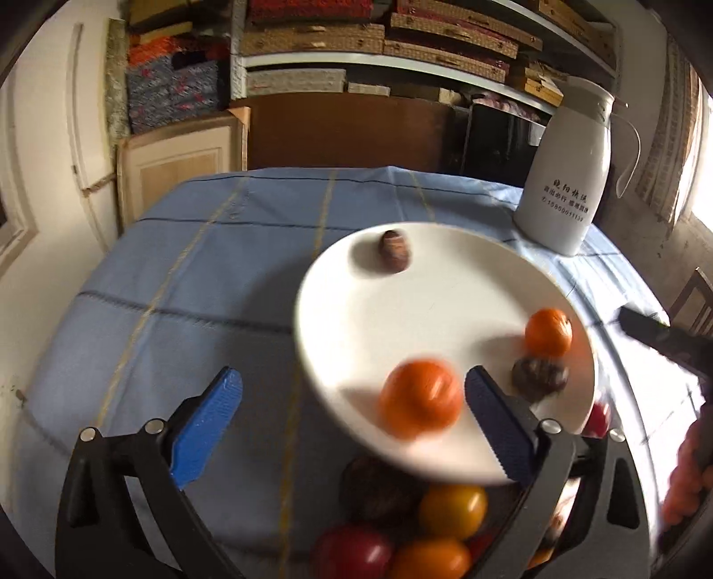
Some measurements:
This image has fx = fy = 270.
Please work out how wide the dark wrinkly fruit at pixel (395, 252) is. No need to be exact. 3 cm
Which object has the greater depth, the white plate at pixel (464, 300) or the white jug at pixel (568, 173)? the white jug
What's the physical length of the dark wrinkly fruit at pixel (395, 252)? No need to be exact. 4 cm
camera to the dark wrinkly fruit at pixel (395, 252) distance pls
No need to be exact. 25 cm
